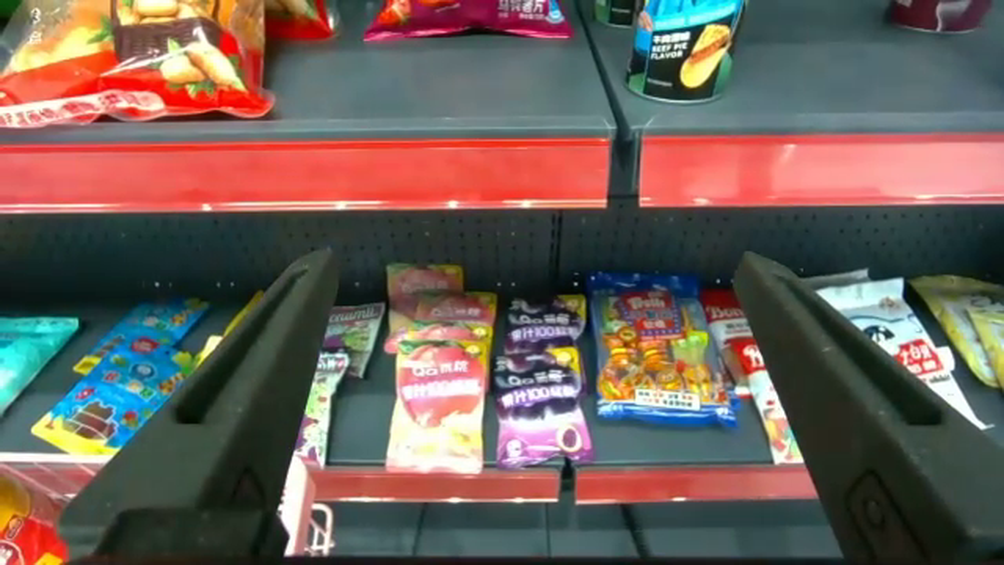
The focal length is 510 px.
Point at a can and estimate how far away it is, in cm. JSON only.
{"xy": [684, 29], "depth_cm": 29.4}
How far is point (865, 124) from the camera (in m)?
0.28
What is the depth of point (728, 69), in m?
0.32
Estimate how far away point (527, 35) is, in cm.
41.5
